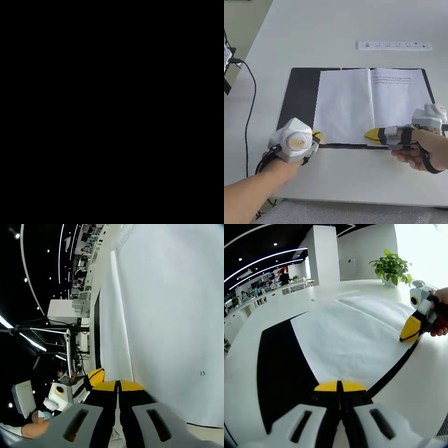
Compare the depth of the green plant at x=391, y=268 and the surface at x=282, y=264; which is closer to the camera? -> The green plant at x=391, y=268
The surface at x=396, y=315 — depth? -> 9.2 inches
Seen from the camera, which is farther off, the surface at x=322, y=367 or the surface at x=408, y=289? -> The surface at x=408, y=289
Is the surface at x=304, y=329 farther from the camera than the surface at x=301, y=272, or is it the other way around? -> The surface at x=301, y=272
